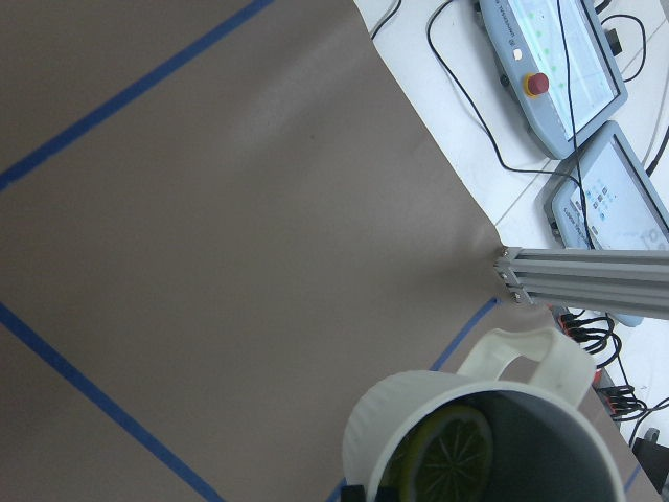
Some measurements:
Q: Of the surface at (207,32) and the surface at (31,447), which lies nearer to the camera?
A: The surface at (31,447).
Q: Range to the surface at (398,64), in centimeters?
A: Roughly 62.8 centimetres.
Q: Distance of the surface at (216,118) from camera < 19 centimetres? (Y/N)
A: N.
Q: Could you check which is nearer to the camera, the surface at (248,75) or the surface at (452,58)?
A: The surface at (248,75).
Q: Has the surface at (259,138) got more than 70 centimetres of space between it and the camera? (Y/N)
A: N.
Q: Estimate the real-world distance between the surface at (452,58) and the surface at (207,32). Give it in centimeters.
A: Roughly 38.2 centimetres.
